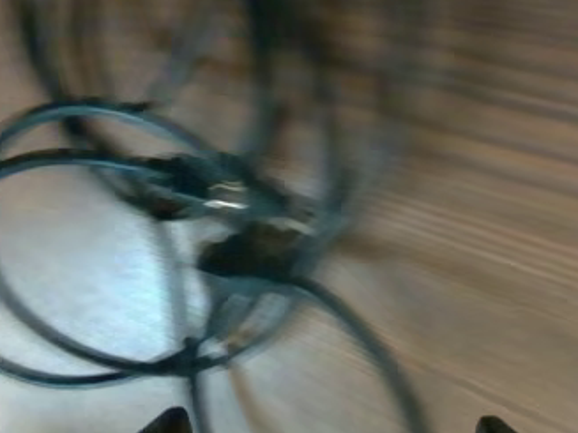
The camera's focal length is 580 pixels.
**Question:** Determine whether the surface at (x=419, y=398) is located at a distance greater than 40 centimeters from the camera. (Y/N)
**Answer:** N.

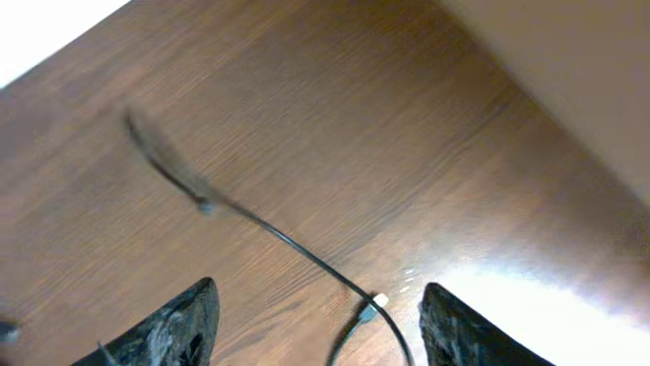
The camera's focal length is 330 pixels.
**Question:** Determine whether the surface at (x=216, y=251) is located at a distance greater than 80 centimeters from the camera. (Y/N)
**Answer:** N.

